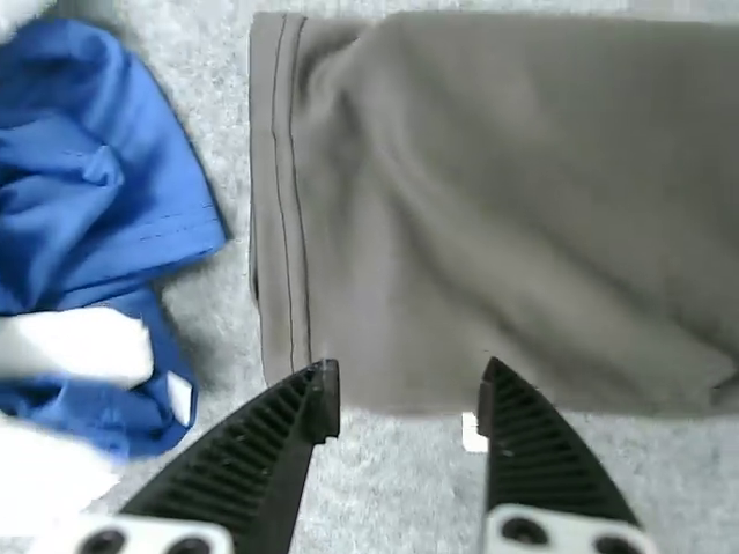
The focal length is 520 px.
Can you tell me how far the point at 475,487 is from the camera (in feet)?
0.76

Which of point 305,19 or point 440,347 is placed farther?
point 440,347

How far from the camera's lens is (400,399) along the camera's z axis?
220 mm

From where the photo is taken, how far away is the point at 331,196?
0.20 m

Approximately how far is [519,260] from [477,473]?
0.10m

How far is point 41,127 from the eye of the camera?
0.562 feet

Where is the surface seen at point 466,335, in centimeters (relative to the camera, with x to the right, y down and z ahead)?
(3.9, 2.4, 21.2)

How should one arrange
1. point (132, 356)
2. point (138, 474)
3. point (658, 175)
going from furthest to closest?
point (138, 474) > point (658, 175) > point (132, 356)

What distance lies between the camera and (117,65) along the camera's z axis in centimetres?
18.1

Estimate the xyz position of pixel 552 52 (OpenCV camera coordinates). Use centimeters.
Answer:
(6.4, -7.8, 18.5)

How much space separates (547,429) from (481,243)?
0.11m

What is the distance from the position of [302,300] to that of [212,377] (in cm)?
5.1

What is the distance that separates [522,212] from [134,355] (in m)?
0.15

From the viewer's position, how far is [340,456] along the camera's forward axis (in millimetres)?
228

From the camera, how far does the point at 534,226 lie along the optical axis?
20.0 cm

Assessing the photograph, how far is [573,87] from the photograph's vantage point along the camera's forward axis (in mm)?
188

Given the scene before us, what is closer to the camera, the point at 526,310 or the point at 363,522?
the point at 526,310

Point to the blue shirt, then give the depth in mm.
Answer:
[93,197], 174 mm

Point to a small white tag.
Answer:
(473, 431)
